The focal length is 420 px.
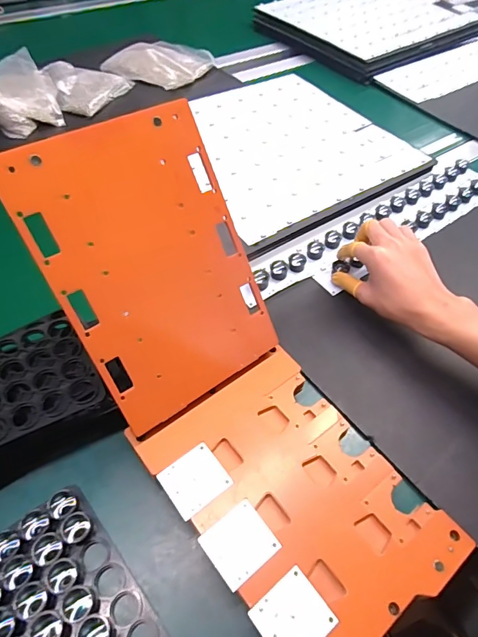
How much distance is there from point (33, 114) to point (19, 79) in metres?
0.077

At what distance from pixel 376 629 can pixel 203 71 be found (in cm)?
90.0

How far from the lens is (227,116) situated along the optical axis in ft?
2.392

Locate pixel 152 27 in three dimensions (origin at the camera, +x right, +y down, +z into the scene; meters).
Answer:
(-0.242, -0.814, 1.187)

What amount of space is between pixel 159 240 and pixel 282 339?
18.4cm

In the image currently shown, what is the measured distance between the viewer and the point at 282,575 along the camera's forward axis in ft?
1.015

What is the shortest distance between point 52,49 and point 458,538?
132.8 cm

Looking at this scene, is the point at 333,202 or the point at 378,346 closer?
the point at 378,346

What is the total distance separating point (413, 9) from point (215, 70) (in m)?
0.572

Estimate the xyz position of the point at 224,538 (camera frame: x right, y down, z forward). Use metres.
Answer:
(-0.011, 0.167, 0.320)

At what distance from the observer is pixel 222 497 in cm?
33.8

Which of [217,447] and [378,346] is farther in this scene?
[378,346]

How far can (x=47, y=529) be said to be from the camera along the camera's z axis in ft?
1.106

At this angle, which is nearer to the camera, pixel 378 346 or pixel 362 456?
pixel 362 456

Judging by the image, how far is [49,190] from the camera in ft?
0.985

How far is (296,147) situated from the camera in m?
0.693

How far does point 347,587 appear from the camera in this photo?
1.002 feet

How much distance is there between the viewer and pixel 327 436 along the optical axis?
0.374 metres

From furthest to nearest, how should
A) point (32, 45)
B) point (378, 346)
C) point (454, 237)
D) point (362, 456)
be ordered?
1. point (32, 45)
2. point (454, 237)
3. point (378, 346)
4. point (362, 456)

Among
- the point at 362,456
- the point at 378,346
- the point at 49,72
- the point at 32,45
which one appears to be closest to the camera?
the point at 362,456

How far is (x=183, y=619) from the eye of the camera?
31.9cm

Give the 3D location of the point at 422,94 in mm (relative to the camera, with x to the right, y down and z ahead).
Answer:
(371, -454, 843)

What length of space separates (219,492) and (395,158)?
0.592 m
